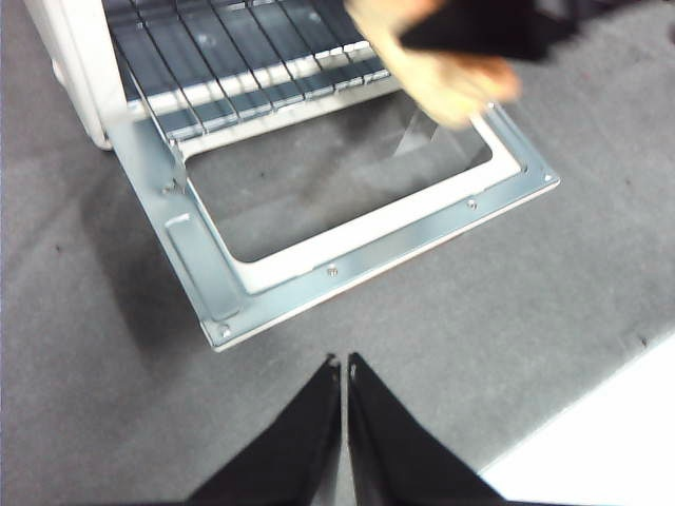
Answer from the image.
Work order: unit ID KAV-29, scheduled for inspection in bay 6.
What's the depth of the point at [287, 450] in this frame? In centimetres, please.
Somewhere near 7.6 centimetres.
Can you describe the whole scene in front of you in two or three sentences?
A small white toaster oven sits on a grey surface with its glass door folded down and a wire rack visible inside. A dark, blurry gripper at the upper right is next to a pale orange-tan item held over the open door. Dark gripper fingers also poke in at the bottom edge, and a bright white area fills the lower right corner.
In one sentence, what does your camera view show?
It shows an open toaster oven on a grey surface, with a blurry tan item near a dark gripper above its lowered door.
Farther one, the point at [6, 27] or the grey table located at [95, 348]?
The point at [6, 27] is the farther one.
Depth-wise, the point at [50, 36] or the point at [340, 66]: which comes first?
Pretty sure it's the point at [50, 36].
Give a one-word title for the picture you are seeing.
Toasting
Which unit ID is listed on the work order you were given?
KAV-29
